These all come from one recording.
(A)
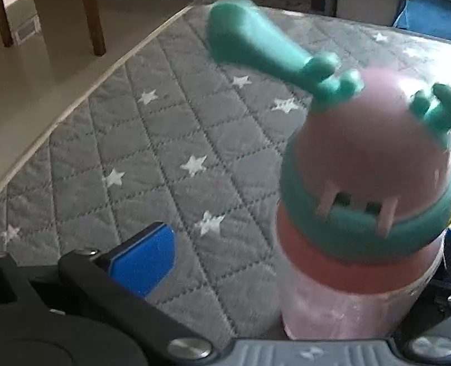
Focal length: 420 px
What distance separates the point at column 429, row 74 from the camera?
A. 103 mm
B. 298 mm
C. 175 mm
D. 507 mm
D.
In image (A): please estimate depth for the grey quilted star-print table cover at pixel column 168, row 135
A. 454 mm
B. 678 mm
A.
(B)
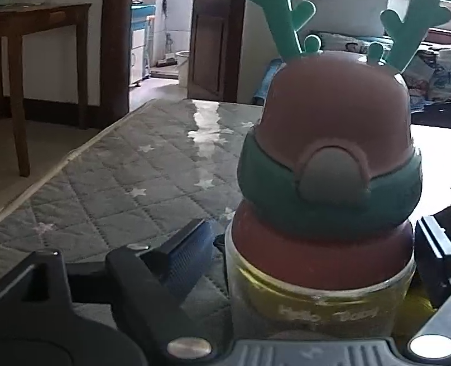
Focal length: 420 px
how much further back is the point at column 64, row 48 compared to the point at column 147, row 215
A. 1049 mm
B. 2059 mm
B.
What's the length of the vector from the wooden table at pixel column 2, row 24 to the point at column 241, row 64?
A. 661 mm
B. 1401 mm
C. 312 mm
B.
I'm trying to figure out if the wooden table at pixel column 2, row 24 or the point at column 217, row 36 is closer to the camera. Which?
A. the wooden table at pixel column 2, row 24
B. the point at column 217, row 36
A.
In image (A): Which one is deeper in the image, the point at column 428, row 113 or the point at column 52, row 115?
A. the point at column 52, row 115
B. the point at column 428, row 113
A.
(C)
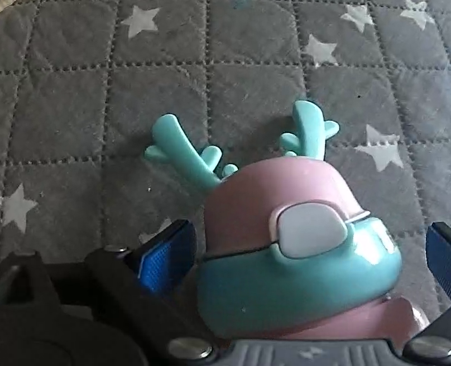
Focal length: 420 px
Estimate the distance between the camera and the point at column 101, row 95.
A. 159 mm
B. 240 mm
B.
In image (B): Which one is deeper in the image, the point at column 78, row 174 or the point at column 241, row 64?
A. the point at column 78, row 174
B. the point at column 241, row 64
B.
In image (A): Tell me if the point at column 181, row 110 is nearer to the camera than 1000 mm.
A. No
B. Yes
B.
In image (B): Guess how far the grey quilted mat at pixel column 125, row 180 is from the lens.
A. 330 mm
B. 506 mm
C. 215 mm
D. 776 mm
B.
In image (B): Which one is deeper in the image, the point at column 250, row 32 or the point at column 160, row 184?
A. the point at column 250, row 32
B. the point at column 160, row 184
A.
